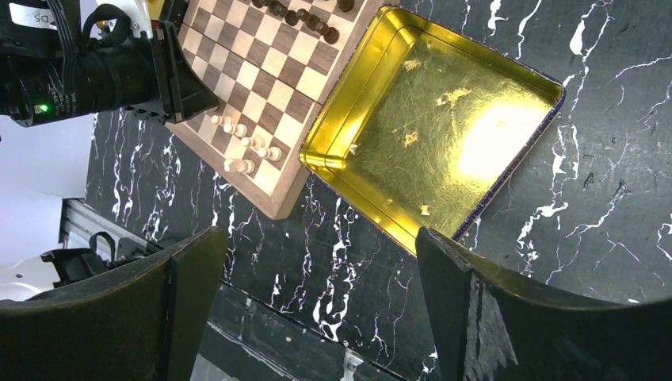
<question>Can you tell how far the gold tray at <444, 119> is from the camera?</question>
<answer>0.323 m</answer>
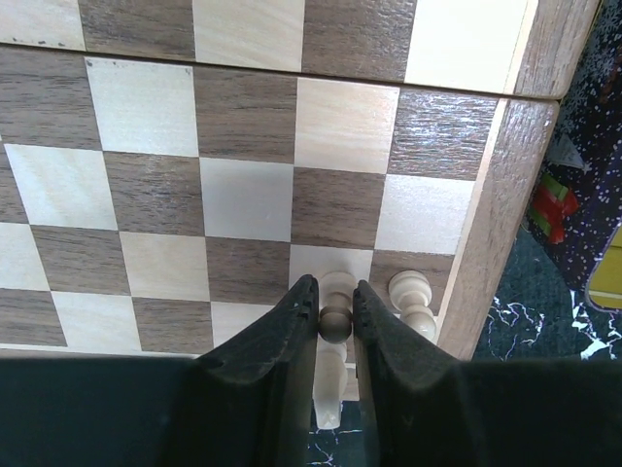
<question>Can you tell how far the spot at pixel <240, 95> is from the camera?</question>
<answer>0.128 m</answer>
